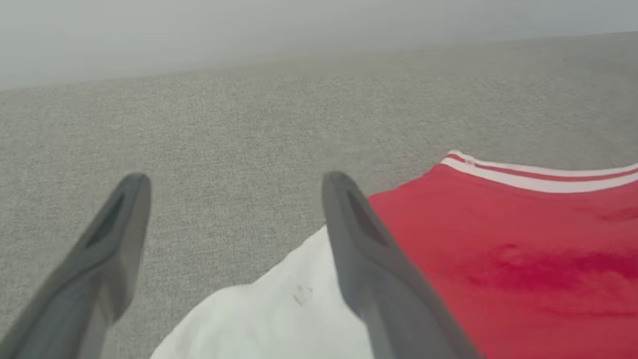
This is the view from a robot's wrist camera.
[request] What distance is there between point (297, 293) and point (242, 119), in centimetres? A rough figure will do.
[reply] 15
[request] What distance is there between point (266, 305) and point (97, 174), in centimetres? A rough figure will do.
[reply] 15
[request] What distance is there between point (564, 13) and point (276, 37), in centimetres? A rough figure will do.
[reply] 44
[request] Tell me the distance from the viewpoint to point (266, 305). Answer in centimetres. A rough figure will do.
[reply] 22
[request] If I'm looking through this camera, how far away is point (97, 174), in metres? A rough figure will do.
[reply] 0.27
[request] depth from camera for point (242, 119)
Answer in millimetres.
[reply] 326
